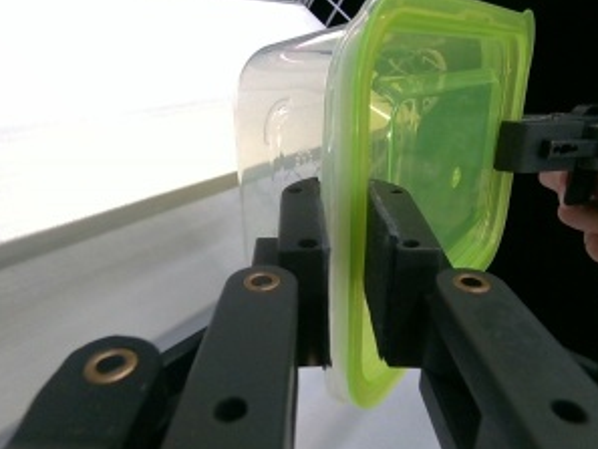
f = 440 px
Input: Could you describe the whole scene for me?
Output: A black gripper with brass-coloured rings at its joints reaches in from the bottom and grips a see-through container with a green lid or rim. A bright white surface fills the upper left, while the right side is very dark. Part of a hand and another black gripper-like piece show at the right edge.
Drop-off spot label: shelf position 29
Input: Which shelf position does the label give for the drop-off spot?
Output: Shelf position 29
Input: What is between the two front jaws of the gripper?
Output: The green rim of a clear plastic container is between the jaws.
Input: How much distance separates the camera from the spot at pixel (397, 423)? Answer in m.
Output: The depth is 0.416 m.
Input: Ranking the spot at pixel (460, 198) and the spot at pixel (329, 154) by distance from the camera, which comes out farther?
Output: The spot at pixel (460, 198), it's more distant.
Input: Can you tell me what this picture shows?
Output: A black gripper holds a clear plastic container with a bright green rim beside a white surface.
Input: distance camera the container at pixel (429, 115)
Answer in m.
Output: The camera is 0.187 m from the container at pixel (429, 115).
